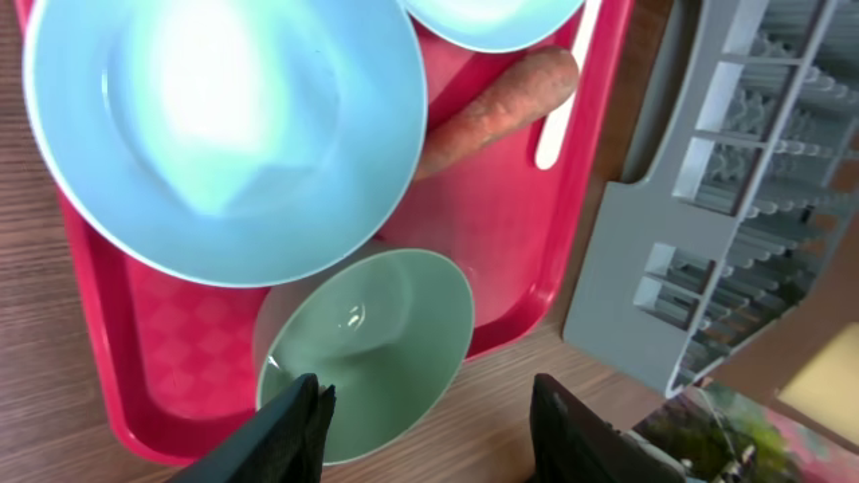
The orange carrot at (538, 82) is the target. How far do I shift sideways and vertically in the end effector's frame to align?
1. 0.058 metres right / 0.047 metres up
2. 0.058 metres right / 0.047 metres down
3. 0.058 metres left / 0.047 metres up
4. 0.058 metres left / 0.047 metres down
1.
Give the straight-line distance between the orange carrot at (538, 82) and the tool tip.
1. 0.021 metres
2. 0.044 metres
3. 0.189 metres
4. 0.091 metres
3.
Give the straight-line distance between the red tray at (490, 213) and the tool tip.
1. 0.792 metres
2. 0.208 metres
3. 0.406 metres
2.
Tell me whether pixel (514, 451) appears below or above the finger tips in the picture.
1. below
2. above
1.
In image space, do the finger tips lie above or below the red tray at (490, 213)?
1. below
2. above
1.
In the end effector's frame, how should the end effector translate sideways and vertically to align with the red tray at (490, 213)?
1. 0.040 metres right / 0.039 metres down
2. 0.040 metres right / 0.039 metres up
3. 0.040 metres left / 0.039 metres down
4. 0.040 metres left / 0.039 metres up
1.
